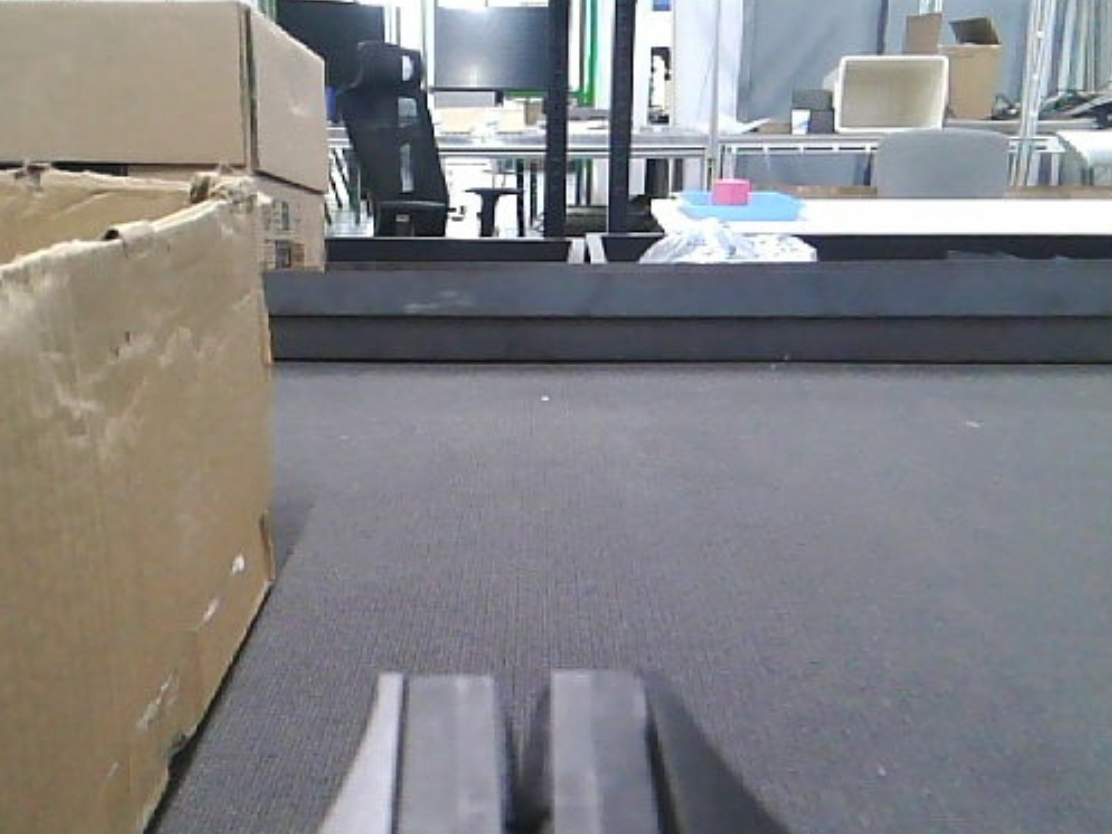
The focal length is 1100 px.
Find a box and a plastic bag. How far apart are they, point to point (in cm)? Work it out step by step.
Box: pixel (39, 566), depth: about 26.6 cm
Plastic bag: pixel (779, 244), depth: about 164.8 cm
Gap across the image: about 60.9 cm
Depth gap = 164.8 - 26.6 = 138.2 cm
Straight-line distance = sqrt(gap across the image^2 + depth gap^2) = sqrt(60.9^2 + 138.2^2) = 151.0 cm
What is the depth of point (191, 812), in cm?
37.2
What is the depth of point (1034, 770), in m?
0.386
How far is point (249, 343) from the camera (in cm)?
46.8
